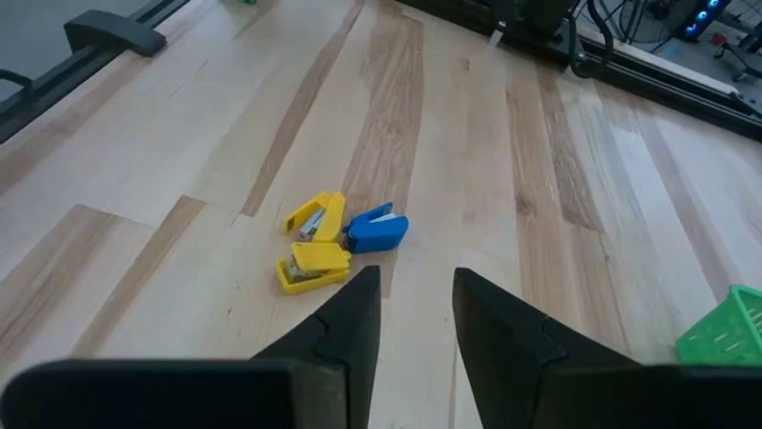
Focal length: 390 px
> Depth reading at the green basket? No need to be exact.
23 cm.
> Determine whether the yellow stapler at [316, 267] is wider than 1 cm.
Yes.
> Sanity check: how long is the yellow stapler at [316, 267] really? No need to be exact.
4 cm.
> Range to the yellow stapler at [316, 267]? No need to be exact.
20 cm.
